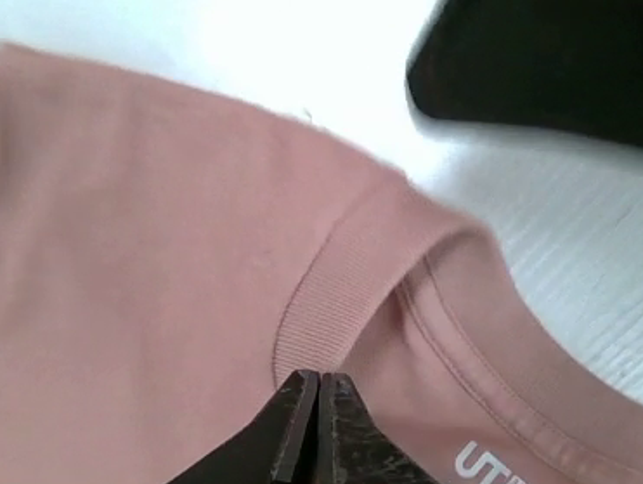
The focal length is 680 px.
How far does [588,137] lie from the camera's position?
106 mm

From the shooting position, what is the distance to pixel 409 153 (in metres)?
0.196

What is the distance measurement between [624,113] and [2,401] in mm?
194

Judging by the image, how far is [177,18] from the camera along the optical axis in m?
0.204

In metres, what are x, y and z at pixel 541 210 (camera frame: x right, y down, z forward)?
(0.062, -0.009, 0.191)

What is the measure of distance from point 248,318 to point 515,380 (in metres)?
0.079

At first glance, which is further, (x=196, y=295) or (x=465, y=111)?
(x=196, y=295)

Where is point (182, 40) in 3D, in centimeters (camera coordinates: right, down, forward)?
(-4.0, -5.8, 20.4)

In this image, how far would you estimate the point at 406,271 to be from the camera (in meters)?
0.183

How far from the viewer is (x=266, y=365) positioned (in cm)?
19.7

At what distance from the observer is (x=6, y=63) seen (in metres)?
0.201

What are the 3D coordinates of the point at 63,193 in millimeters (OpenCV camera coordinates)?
(-75, -14, 202)

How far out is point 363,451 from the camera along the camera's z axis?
0.309ft

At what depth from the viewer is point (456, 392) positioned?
0.627ft

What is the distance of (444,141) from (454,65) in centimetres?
7.9

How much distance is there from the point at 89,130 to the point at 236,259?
0.182 ft

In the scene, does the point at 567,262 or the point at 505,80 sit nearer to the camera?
the point at 505,80

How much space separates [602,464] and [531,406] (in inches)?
1.00

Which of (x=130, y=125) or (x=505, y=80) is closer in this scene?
(x=505, y=80)

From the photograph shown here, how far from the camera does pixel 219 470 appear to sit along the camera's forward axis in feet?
0.290

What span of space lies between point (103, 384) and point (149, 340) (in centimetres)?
2.1
